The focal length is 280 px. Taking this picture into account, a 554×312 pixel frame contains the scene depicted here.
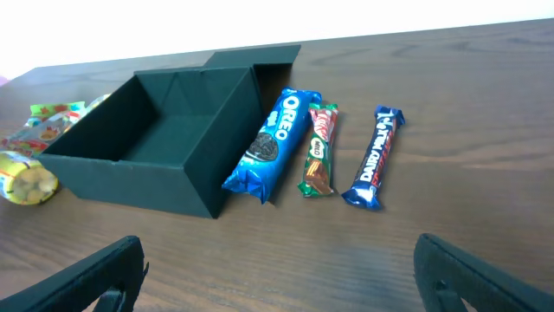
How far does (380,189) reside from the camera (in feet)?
0.92

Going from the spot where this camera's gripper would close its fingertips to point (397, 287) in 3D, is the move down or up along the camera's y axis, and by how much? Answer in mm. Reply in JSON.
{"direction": "down", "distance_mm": 65}

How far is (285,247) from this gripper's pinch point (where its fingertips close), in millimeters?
167

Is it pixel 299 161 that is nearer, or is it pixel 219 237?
pixel 219 237

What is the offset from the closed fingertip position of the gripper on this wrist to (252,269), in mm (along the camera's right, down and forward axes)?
(-19, 66, 150)

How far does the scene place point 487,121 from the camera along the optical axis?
31.6cm

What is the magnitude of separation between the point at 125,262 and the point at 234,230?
200mm

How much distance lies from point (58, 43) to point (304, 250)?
2.992ft

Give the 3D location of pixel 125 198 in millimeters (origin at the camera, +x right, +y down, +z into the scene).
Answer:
(-171, 51, 322)

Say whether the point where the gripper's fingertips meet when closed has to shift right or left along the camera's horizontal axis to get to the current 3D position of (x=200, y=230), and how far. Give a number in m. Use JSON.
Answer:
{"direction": "left", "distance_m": 0.075}

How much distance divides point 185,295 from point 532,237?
0.28 meters

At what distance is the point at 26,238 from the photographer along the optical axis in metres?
0.33

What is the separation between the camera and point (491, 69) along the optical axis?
15.13 inches

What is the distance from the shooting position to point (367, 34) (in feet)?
1.80

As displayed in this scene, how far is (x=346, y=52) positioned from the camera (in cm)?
51.0

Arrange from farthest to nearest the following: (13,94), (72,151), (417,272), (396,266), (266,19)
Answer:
(13,94)
(266,19)
(72,151)
(396,266)
(417,272)

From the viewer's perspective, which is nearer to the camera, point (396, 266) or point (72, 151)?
point (396, 266)

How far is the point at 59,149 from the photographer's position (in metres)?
0.32

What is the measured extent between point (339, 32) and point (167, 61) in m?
0.40

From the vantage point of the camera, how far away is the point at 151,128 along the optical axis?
0.45 m

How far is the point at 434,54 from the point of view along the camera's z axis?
0.44 m

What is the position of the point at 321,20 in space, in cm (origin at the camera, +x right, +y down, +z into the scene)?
(9.3, -26.6, 55.3)

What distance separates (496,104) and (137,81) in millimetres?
484

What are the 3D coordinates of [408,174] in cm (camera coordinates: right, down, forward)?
(13.6, 2.0, 28.5)

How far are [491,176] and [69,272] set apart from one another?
322 millimetres

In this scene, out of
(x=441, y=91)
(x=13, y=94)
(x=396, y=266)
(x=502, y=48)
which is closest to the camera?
(x=396, y=266)
